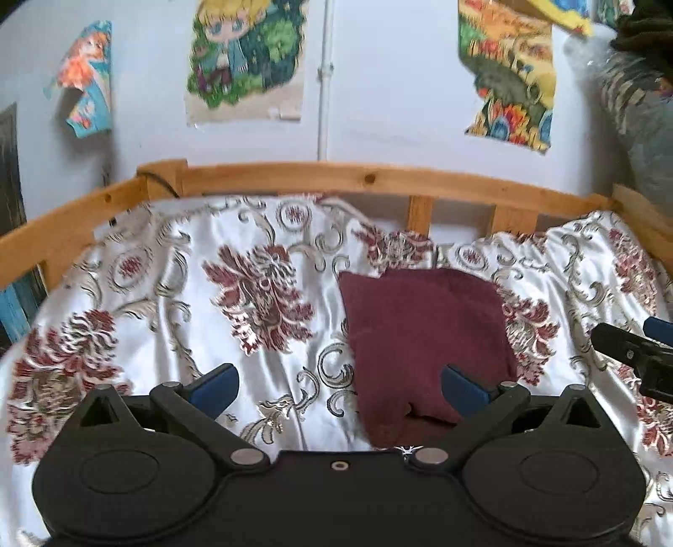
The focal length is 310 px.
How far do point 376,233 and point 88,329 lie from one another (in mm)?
503

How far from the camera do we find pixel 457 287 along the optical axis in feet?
1.402

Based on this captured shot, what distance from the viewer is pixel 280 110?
56.2cm

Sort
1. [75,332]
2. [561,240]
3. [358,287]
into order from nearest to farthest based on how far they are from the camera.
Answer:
[75,332] → [358,287] → [561,240]

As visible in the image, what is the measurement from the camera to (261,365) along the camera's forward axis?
319 mm

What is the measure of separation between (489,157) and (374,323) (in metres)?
0.488

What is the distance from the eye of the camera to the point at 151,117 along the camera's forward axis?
0.544 meters

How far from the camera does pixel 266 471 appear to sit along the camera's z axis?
0.055m

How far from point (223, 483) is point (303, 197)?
550 millimetres

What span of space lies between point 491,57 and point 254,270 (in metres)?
0.660

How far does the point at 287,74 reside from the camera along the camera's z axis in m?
0.523

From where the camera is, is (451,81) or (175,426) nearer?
(175,426)

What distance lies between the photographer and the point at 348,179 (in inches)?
22.51

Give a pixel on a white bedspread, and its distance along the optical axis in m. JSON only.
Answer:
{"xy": [176, 302], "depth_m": 0.323}

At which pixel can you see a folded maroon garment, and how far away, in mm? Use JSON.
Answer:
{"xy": [425, 332], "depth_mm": 364}

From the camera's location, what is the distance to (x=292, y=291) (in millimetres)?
436

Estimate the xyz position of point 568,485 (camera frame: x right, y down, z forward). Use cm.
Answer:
(4.4, 3.8, 4.0)

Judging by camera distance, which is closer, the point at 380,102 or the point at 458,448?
the point at 458,448

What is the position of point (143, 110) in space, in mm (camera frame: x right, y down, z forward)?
(-454, -415, 533)
